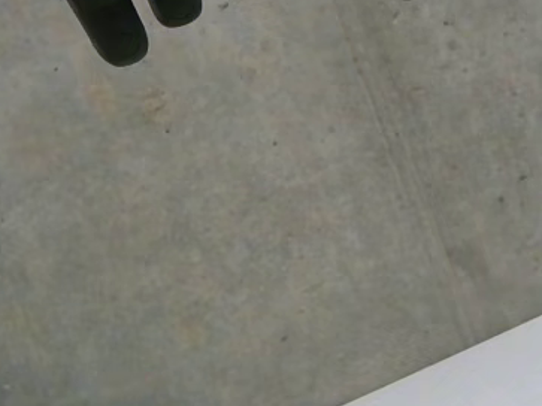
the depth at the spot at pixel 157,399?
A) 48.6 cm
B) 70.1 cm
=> B
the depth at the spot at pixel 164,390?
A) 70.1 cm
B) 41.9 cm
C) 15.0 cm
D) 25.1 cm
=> A
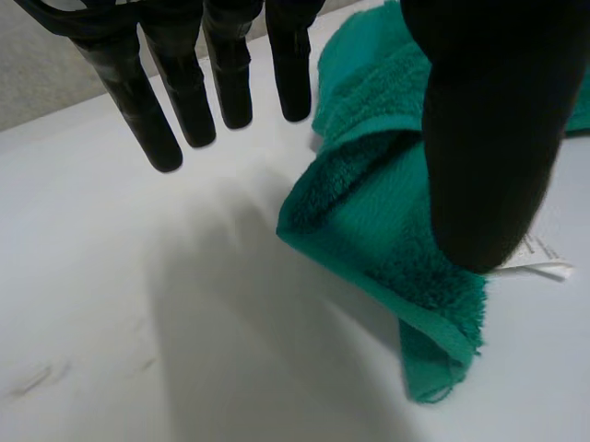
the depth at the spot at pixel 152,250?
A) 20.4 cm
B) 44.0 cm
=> A
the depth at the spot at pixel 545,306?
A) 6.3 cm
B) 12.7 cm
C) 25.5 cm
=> B
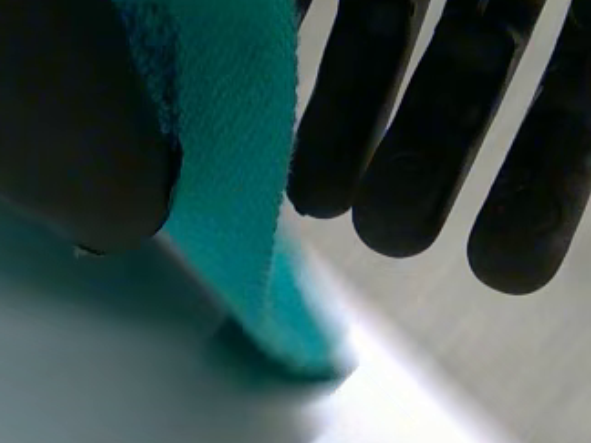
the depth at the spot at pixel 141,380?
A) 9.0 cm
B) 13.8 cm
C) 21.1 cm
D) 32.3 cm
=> D
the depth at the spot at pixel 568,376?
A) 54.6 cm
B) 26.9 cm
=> A
